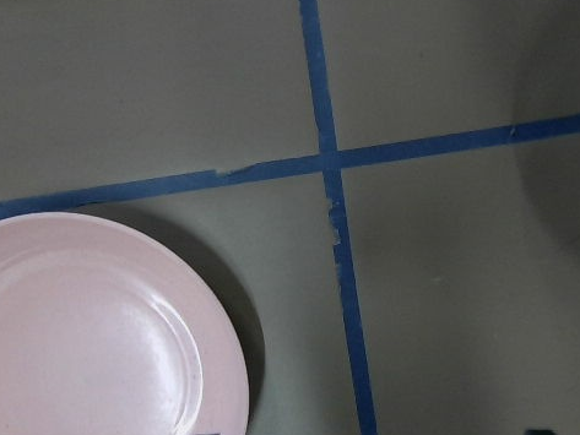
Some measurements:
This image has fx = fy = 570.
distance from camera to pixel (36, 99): 31.8 cm
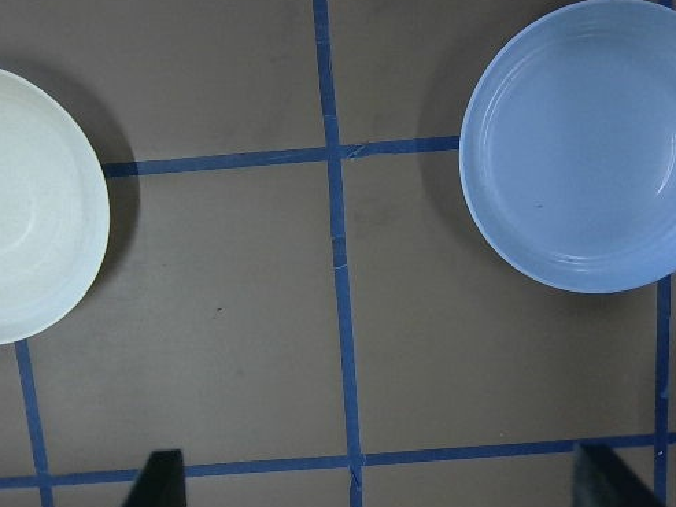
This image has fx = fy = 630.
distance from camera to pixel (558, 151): 45.5 cm
